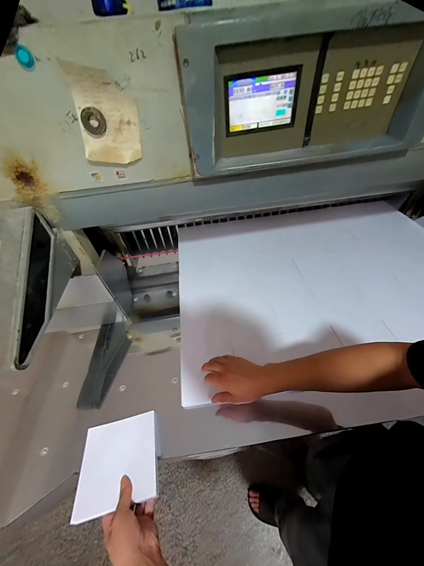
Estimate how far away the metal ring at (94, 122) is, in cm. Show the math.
Endpoints: (93, 106), (93, 137)
True size ≈ 6.8 cm
Apparent size = 137 - 106 = 31 px
Focal length ≈ 210 px
Depth = focal length · true size / apparent size = 210 · 6.8 / 31 = 46.1 cm
